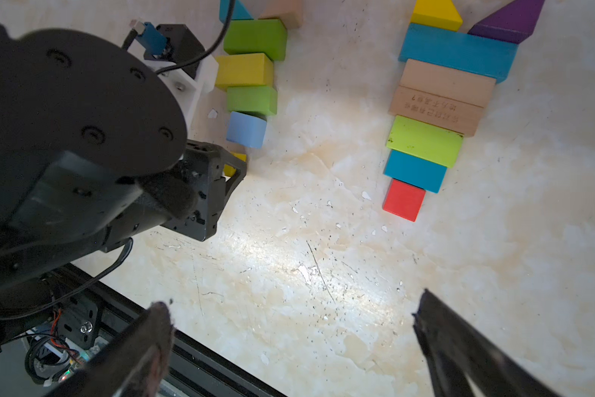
<question>Measure how far the red cube is from the gripper's fingertips. I need it in mm.</question>
<answer>180</answer>
